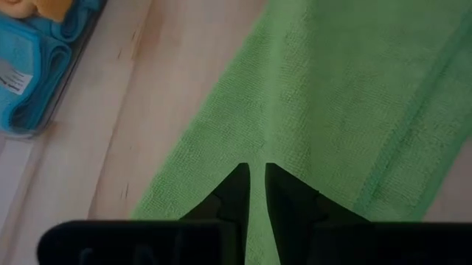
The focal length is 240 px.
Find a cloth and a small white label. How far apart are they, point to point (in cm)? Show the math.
Cloth: pixel (35, 55), depth: about 21.2 cm
Small white label: pixel (15, 80), depth: about 21.4 cm
Offset across the image: about 2.9 cm
Depth offset = 21.4 - 21.2 = 0.2 cm
Straight-line distance = sqrt(offset across the image^2 + depth offset^2) = sqrt(2.9^2 + 0.2^2) = 2.9 cm
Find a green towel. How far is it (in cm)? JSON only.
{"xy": [338, 102], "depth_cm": 15.4}
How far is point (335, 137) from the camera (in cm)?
14.6
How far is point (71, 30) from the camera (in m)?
0.23
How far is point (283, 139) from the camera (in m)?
0.15
